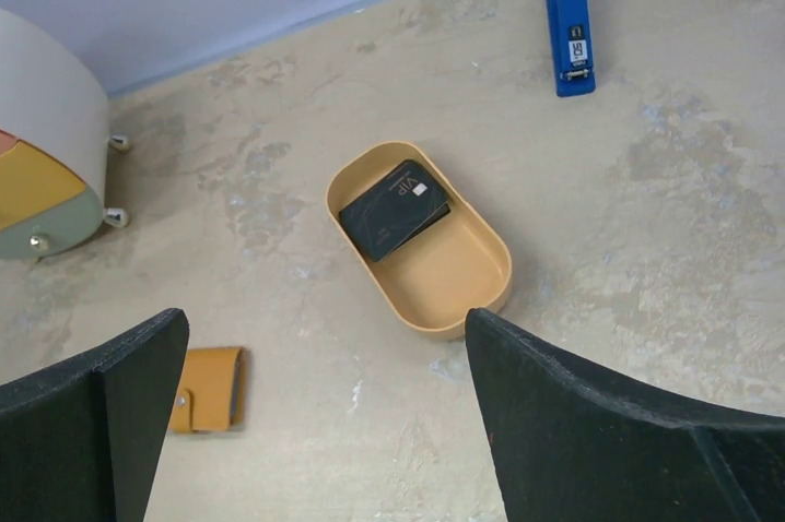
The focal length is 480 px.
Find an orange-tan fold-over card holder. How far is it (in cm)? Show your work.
Position in the image: (210, 392)
Endpoints: (206, 430), (208, 348)
Size in pixels = sqrt((208 - 206)^2 + (430 - 348)^2) = 82 px
Actual size: about 7.6 cm
Depth = focal length * actual size / size in pixels = 480 * 7.6 / 82 = 44.5 cm
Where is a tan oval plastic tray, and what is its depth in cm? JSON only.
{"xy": [442, 277], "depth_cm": 41.7}
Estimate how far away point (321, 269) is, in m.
0.471
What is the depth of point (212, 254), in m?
0.530
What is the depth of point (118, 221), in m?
0.591
